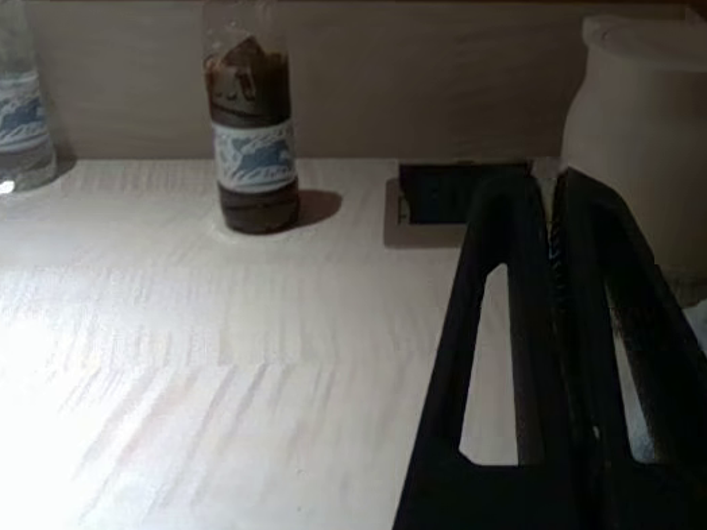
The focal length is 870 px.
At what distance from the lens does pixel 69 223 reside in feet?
2.488

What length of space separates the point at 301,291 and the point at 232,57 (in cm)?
18.1

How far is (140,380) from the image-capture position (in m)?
0.566

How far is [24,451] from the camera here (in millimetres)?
518

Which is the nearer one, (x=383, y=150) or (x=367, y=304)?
(x=367, y=304)

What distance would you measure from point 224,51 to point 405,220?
195 millimetres

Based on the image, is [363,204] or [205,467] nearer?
[205,467]

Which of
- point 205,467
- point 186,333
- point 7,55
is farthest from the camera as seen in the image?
point 7,55

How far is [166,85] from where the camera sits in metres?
0.825

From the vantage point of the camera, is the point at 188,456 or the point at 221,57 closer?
the point at 188,456

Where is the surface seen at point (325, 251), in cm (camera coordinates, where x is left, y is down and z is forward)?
(2.0, -1.1, 69.7)

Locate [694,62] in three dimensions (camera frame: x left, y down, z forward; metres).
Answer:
(-0.201, -0.120, 0.489)

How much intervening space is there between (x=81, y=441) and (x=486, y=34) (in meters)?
0.479

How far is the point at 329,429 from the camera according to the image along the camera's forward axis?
0.518 m

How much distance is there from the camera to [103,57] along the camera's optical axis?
2.665 feet

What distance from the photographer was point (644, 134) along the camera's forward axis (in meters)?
0.508

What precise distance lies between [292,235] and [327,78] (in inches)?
6.80

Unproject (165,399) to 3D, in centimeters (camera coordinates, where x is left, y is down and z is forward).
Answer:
(11.1, 8.1, 54.9)

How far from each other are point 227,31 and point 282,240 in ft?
0.547

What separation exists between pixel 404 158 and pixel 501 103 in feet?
0.354

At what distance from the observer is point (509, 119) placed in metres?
0.810

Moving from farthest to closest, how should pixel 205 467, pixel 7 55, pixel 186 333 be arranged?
pixel 7 55 > pixel 186 333 > pixel 205 467

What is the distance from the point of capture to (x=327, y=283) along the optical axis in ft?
2.142
